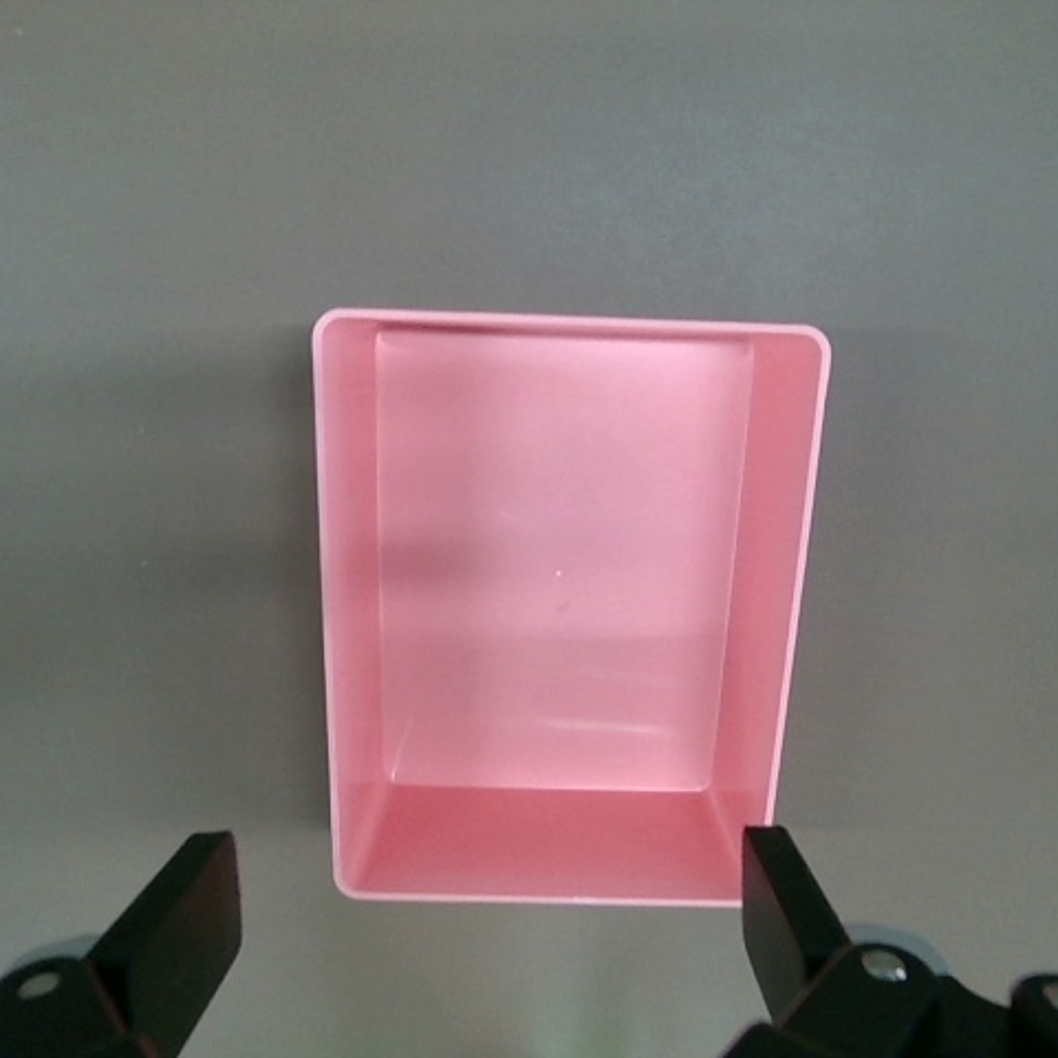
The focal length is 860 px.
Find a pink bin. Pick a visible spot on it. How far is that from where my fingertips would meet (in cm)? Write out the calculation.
Where the fingertips would meet: pixel (491, 843), depth ≈ 16.4 cm
Pink bin: pixel (569, 501), depth ≈ 51.6 cm
Ahead = object depth − fingertip depth = 51.6 − 16.4 = 35.2 cm
Right of the fingertips ≈ 2.4 cm
Down from the fingertips ≈ -7.8 cm
Total distance = √(ahead² + right² + down²) = √(35.2² + 2.4² + (-7.8)²) = 36.1 cm
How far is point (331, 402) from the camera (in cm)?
41.4
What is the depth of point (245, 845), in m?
0.580
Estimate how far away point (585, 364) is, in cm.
49.3
